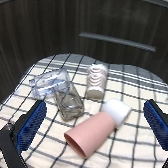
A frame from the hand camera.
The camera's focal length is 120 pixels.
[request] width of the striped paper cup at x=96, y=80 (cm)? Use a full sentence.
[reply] The estimated width of the striped paper cup at x=96, y=80 is 6.2 centimeters.
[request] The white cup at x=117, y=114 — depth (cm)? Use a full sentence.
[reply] The camera sees the white cup at x=117, y=114 at a depth of 27.1 centimeters.
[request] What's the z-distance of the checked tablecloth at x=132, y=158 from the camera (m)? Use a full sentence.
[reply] The distance between the lens and the checked tablecloth at x=132, y=158 is 0.226 meters.
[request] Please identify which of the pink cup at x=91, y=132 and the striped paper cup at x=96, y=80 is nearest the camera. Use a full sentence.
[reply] For the pink cup at x=91, y=132 versus the striped paper cup at x=96, y=80, closer to the camera is the pink cup.
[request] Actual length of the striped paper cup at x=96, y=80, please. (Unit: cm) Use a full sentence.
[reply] The longest visible dimension of the striped paper cup at x=96, y=80 is 11.6 centimeters.
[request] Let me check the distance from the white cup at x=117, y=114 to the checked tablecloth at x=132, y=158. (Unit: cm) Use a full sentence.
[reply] The estimated distance from the checked tablecloth at x=132, y=158 to the white cup at x=117, y=114 is 12.8 centimeters.
